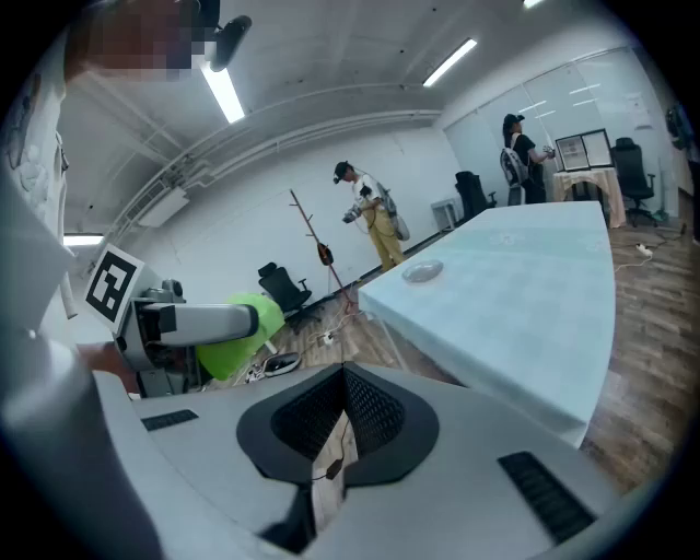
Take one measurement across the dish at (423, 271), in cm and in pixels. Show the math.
Real size ≈ 17.2 cm
Edge pixels: (404, 278), (444, 265)
Size in pixels = √((444 - 404)² + (278 - 265)²) = 42 px
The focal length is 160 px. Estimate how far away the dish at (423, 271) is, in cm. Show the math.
Depth = focal length · real size / size in pixels = 160 · 17.2 / 42 = 65.5 cm
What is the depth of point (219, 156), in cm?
211.1
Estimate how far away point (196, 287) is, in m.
2.667
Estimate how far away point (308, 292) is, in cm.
267.1
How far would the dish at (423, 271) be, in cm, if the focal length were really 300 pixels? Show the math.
Depth = focal length · real size / size in pixels = 300 · 17.2 / 42 = 122.9 cm
